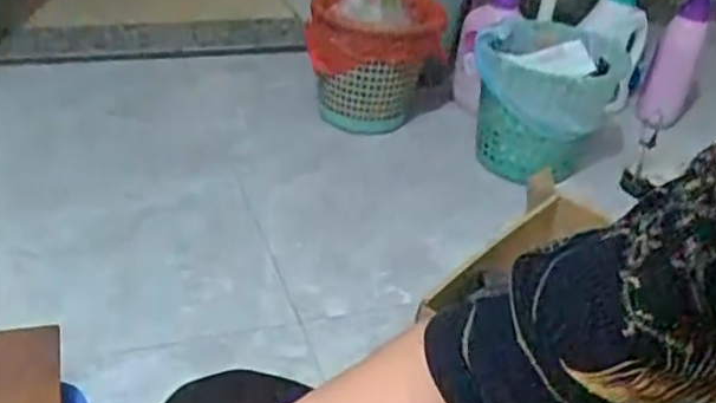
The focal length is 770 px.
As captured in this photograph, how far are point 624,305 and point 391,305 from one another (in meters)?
0.825

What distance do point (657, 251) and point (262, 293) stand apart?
2.632 feet

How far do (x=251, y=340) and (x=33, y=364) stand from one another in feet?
1.514

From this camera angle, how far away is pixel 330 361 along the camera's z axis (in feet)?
3.326

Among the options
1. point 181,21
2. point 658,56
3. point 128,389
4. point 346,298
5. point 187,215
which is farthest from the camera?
point 181,21

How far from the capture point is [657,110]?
1.442 metres

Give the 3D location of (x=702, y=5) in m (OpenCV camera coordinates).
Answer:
(0.661, -0.378, 1.530)

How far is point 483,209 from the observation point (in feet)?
4.567

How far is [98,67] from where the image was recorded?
5.203 feet

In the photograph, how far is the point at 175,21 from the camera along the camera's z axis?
5.267 ft

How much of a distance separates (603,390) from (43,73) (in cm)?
151.5

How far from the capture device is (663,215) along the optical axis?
0.931 ft

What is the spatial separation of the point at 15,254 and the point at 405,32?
0.801 m

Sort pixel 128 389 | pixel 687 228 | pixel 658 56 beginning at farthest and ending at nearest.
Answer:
pixel 658 56
pixel 128 389
pixel 687 228

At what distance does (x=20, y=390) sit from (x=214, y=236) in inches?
33.28

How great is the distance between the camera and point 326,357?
1012 mm

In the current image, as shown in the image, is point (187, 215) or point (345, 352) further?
point (187, 215)

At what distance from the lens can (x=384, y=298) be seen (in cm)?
109.9

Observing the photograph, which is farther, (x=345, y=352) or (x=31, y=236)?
(x=31, y=236)

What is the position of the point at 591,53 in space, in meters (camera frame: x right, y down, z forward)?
(0.389, -0.248, 1.316)

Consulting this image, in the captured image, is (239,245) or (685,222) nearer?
(685,222)

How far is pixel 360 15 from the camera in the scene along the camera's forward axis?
1332mm

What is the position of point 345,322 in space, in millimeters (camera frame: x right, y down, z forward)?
(-18, 165, 1048)
